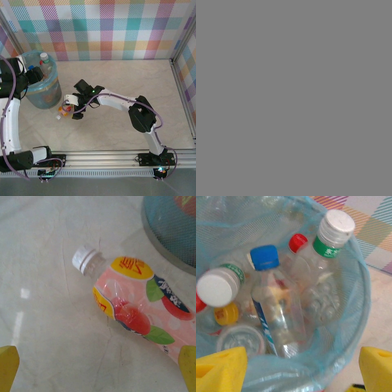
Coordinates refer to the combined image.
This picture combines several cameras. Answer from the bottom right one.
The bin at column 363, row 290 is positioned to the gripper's right.
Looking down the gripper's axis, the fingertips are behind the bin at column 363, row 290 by 4.5 inches.
